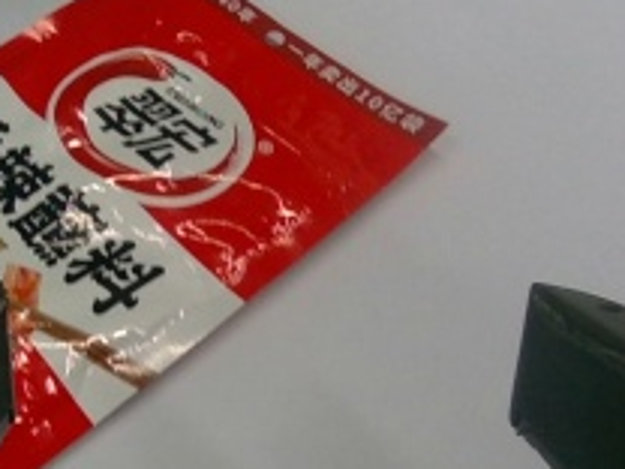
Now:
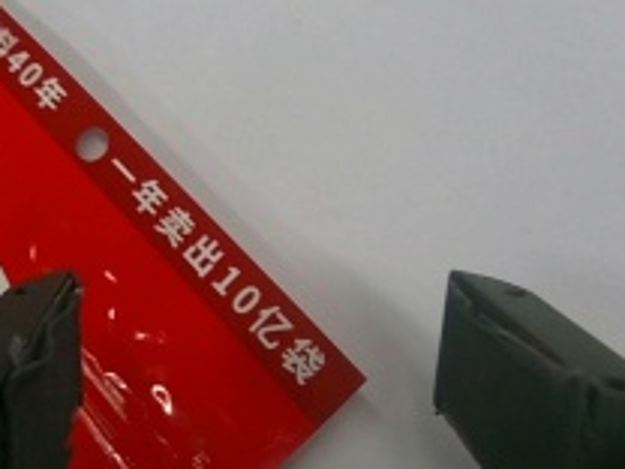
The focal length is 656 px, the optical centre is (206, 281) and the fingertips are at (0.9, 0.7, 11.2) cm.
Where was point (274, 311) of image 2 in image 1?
[392, 105]
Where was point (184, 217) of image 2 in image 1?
[335, 70]
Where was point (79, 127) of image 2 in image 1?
[266, 30]
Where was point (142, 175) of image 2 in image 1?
[307, 51]
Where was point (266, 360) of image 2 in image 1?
[390, 125]
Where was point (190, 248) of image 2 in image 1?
[340, 82]
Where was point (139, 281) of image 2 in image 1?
[312, 95]
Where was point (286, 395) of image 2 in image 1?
[405, 137]
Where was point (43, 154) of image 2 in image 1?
[245, 41]
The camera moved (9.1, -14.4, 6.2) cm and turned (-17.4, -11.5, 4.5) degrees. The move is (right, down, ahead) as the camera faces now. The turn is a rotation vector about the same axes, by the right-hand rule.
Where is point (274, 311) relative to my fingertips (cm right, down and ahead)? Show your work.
Same point in image 1: (392, 105)
Lens distortion: small
Corrected for the turn = (392, 105) rotated by (17.4, 11.5, -4.5) degrees = (562, -190)
Shift in y = -190 − 311 = -501 px
Pixels from centre = -190 − 281 = -471 px
Depth = (focal length × move down − pixels from centre × move ahead) / shift = (656 × (-14.4) − (-471) × 6.2) / (-501) = (-9446.4 − (-2920.2)) / (-501) = -6526.2 / (-501) = 13.0 cm
Right of the camera = (x − centre x) × depth / focal length = (274 − 206) × 13.0 / 656 = 1.3 cm
Down from the camera = (y − centre y) × depth / focal length = (311 − 281) × 13.0 / 656 = 0.6 cm
Offset = (right, down, depth) − fingertips = (1.3, 0.6, 13.0) − (0.9, 0.7, 11.2) = (0.4, -0.1, 1.8) cm
If I closed now, would that point be between the fingertips? no
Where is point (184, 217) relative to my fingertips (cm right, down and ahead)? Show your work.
Same point in image 1: (335, 70)
Lens distortion: small
Corrected for the turn = (335, 70) rotated by (17.4, 11.5, -4.5) degrees = (486, -227)
Shift in y = -227 − 217 = -444 px
Pixels from centre = -227 − 281 = -508 px
Depth = (focal length × move down − pixels from centre × move ahead) / shift = (656 × (-14.4) − (-508) × 6.2) / (-444) = (-9446.4 − (-3149.6)) / (-444) = -6296.8 / (-444) = 14.2 cm
Right of the camera = (x − centre x) × depth / focal length = (184 − 206) × 14.2 / 656 = -0.5 cm
Down from the camera = (y − centre y) × depth / focal length = (217 − 281) × 14.2 / 656 = -1.4 cm
Offset = (right, down, depth) − fingertips = (-0.5, -1.4, 14.2) − (0.9, 0.7, 11.2) = (-1.4, -2.1, 3.0) cm
If I closed now, would that point be between the fingertips? no
